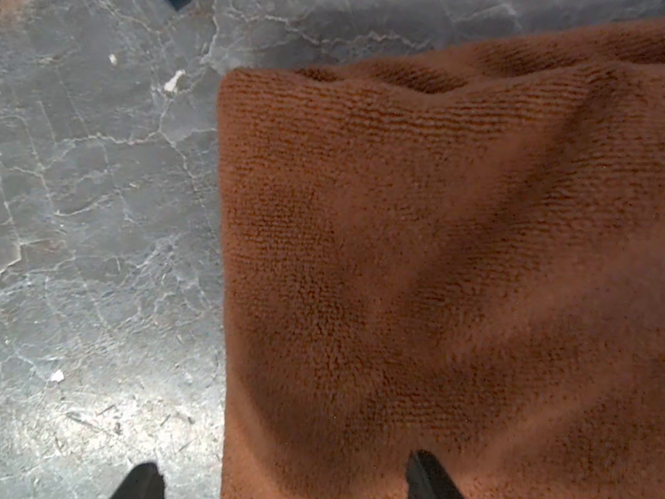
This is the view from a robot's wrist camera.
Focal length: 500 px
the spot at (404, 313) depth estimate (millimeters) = 129
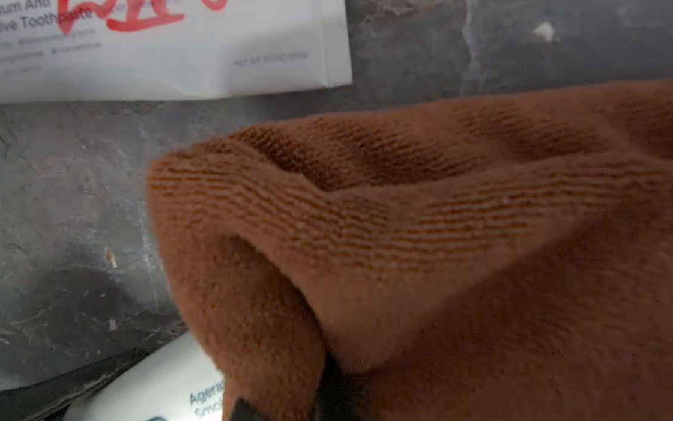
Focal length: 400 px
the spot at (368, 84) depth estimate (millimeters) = 106
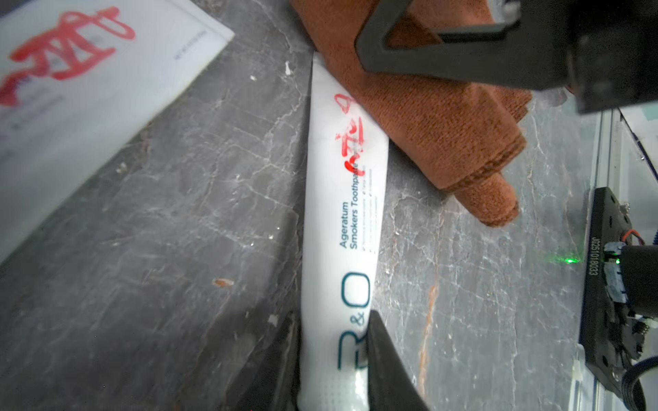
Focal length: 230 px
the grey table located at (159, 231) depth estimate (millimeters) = 84
